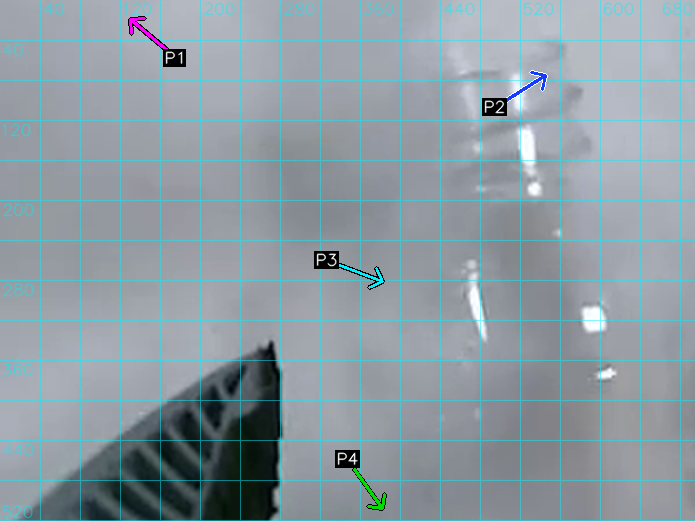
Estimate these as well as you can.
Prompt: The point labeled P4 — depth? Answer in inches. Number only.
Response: 6.4

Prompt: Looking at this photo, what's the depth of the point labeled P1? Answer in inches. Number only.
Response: 5.5

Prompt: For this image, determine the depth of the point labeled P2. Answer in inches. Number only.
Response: 5.7

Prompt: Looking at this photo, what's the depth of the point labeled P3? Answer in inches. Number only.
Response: 6.0

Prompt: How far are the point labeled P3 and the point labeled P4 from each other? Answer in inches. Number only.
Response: 1.4

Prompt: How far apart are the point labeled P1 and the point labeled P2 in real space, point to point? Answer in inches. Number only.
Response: 2.3

